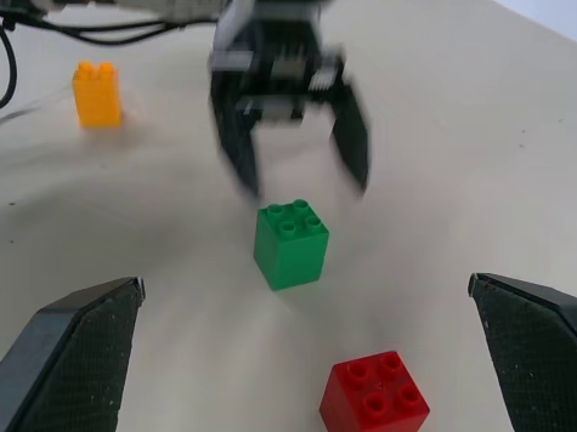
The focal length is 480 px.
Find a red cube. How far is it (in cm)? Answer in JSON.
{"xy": [373, 409], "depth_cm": 18.3}
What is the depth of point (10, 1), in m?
0.29
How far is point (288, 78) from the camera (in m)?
0.26
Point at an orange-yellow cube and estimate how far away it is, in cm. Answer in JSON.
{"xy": [95, 84], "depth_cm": 35.0}
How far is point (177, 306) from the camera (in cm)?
25.4
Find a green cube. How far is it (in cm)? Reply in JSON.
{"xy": [292, 237], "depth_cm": 25.2}
